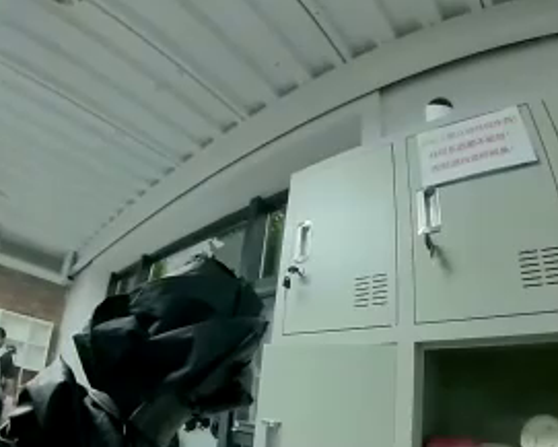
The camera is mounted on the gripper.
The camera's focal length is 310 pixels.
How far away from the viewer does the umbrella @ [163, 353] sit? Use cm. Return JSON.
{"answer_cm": 14.4}

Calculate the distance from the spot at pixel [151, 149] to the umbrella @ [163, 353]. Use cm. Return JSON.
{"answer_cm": 252.5}

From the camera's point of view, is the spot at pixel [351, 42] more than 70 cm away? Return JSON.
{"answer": true}

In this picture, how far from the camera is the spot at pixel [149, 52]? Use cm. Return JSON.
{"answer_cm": 171.7}

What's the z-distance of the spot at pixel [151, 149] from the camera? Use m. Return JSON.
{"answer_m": 2.407}

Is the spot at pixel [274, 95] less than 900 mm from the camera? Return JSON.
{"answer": false}

